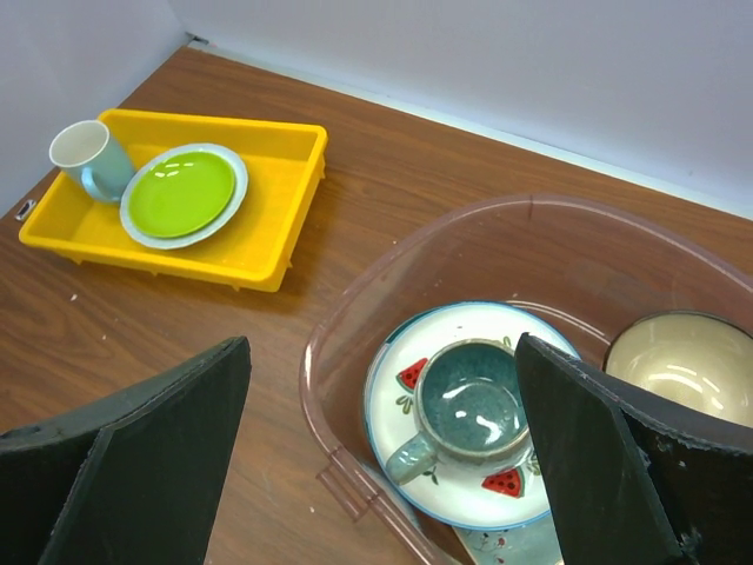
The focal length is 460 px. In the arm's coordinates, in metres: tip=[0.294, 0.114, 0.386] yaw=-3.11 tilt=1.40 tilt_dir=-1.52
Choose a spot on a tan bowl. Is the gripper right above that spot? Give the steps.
Tan bowl: pixel (691, 358)
Spot straight below the gripper: (419, 468)
Gap right in the picture ≈ 0.234 m
Gap up in the picture ≈ 0.087 m
Picture right, in the arm's axes = (cos(yaw), sin(yaw)) = (cos(-3.11), sin(-3.11)) = (-1.000, -0.032)
Picture up, in the arm's axes = (-sin(yaw), cos(yaw)) = (0.032, -1.000)
Move = gap right · picture right + gap up · picture up = 0.234 · (-1.000, -0.032) + 0.087 · (0.032, -1.000) = (-0.231, -0.094) m
New position = tip + move = (0.294, 0.114) + (-0.231, -0.094) = (0.063, 0.020) m
Length of the move = √((-0.231)² + (-0.094)²) = 0.249 m
Lined up (within 0.02 m)? 0.249 ≥ 0.02, so no
